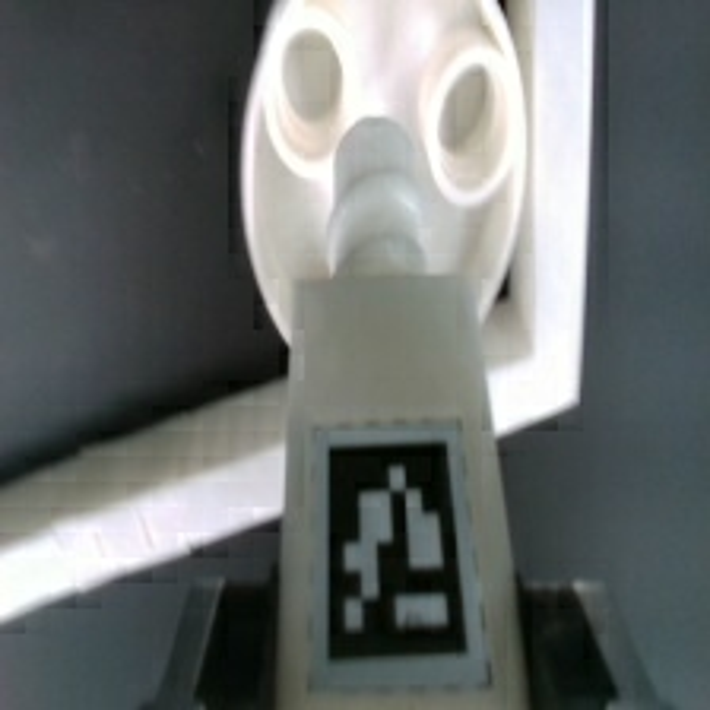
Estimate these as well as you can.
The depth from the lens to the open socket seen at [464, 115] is 19.5 cm.
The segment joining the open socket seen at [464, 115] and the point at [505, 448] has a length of 10.6 cm.
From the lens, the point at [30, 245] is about 20.4 cm away.
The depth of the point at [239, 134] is 19.9 cm.
